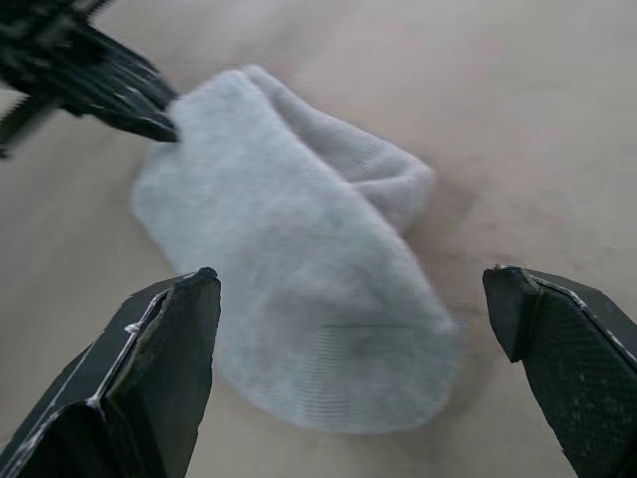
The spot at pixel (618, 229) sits 0.11 m from the camera.
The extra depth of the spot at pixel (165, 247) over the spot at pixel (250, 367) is 0.05 m.
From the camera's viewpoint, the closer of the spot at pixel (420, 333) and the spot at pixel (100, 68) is the spot at pixel (420, 333).
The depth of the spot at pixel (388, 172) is 0.15 m.
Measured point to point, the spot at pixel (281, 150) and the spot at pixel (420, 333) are 0.09 m apart.
